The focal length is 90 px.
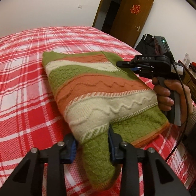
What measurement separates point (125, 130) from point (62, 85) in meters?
0.112

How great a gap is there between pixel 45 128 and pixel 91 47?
367 mm

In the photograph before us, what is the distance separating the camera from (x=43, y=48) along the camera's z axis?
0.285m

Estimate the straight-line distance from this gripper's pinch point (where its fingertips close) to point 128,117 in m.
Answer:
0.056

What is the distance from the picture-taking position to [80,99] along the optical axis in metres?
0.103

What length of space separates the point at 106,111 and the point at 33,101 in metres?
0.135

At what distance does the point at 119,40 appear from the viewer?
0.734 meters

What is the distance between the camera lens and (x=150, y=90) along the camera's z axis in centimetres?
16.7

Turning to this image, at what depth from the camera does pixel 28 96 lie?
14.3 cm

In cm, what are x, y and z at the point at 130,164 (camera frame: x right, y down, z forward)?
(2.5, 4.8, 5.1)

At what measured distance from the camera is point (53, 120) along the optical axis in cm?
13.3

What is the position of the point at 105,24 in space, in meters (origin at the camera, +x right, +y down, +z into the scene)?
(0.350, -3.077, 2.963)

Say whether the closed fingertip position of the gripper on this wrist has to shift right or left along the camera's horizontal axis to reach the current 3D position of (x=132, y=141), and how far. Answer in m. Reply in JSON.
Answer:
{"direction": "right", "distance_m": 0.058}

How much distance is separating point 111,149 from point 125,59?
1.355ft

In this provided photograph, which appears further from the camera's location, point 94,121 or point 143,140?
point 143,140

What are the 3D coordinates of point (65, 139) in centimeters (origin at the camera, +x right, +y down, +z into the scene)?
(-3.4, 4.3, 8.5)

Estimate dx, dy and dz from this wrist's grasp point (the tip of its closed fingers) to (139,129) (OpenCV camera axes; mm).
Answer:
(73, 7, 1)

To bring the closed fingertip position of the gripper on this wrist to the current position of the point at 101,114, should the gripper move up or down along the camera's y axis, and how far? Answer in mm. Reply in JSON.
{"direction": "up", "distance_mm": 24}

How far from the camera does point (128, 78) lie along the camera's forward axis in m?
0.196

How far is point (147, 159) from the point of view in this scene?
0.058 metres

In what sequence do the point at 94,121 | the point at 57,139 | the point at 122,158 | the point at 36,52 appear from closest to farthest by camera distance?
the point at 122,158
the point at 94,121
the point at 57,139
the point at 36,52

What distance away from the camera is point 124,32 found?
1943 mm

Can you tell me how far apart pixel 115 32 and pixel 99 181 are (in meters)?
2.936

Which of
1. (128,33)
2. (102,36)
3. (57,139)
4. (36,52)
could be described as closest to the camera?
(57,139)

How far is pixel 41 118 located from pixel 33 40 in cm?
48.0

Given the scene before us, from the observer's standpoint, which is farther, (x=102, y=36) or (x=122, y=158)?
(x=102, y=36)

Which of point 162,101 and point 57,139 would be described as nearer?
point 57,139
